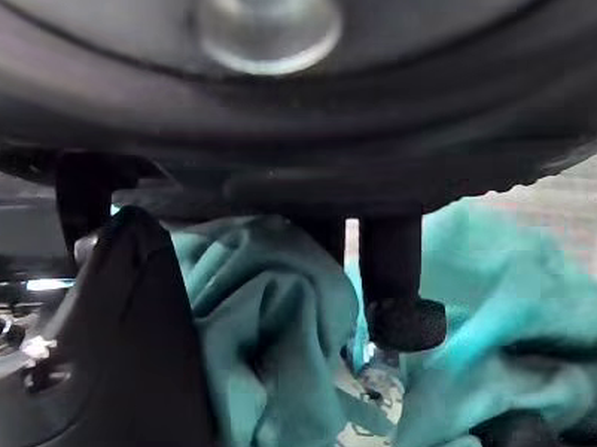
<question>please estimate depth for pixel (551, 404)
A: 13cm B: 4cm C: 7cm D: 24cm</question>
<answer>A: 13cm</answer>
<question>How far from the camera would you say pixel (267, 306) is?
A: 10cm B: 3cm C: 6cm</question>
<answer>A: 10cm</answer>
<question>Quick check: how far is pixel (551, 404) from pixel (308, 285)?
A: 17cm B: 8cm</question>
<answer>B: 8cm</answer>
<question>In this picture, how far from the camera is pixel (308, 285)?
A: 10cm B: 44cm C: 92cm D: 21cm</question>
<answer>A: 10cm</answer>
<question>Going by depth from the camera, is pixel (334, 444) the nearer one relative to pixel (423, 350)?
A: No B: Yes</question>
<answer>B: Yes</answer>
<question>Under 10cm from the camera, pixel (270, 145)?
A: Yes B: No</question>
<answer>A: Yes</answer>
